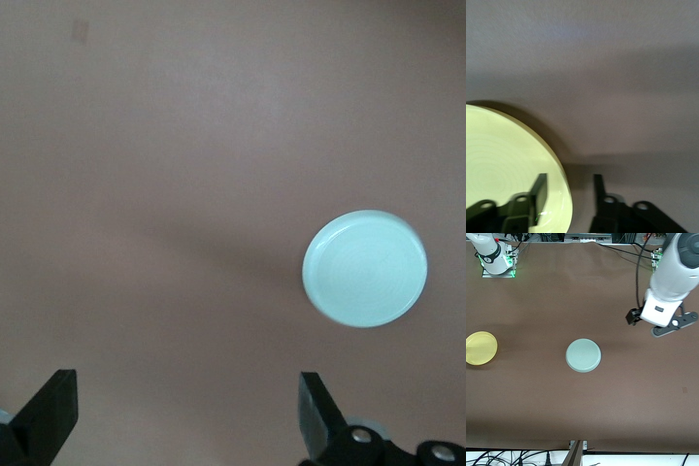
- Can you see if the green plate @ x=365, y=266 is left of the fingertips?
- No.
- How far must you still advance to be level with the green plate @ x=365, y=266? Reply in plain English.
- 38.3 cm forward.
